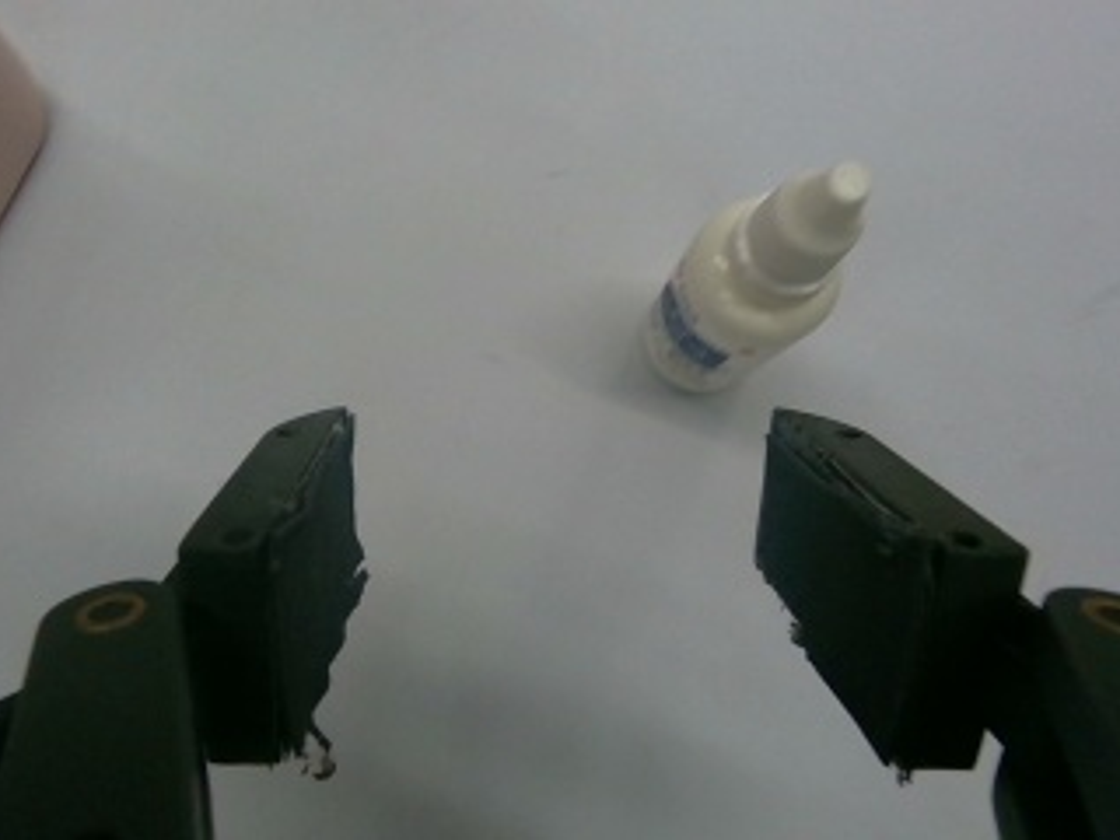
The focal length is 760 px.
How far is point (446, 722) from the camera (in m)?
0.181
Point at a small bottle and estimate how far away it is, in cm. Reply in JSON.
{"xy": [747, 295], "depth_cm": 14.3}
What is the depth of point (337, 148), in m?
0.207
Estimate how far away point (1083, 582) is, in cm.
18.9
